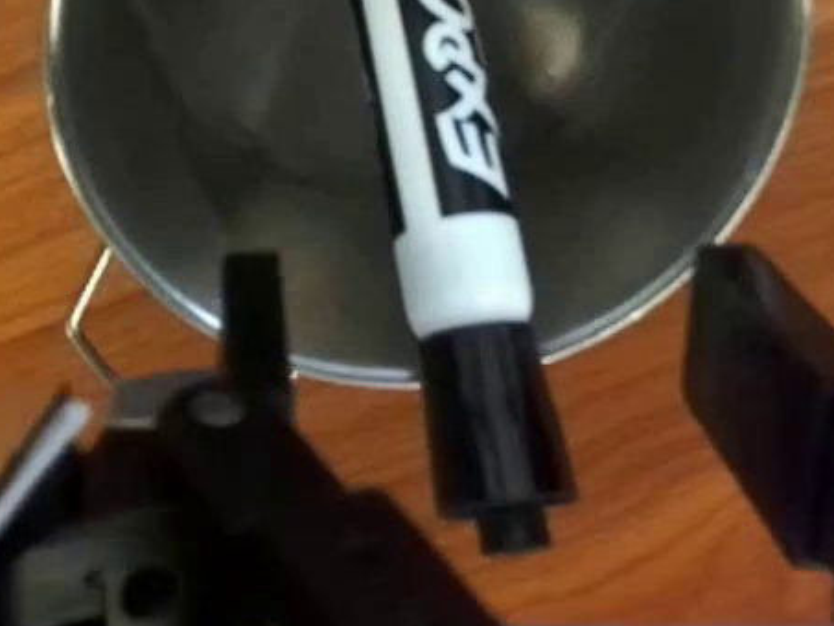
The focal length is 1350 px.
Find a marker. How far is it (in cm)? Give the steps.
Location: (496, 442)
Edges: (377, 131), (491, 111)
Size in the image = √((491 − 377)² + (131 − 111)²) = 116 px
Actual size ≈ 1.5 cm
Distance from the camera = focal length × actual size / size in the image = 1350 × 1.5 / 116 = 17.5 cm
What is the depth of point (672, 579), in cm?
27.7
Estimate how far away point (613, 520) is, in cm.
27.2
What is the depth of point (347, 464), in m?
0.269
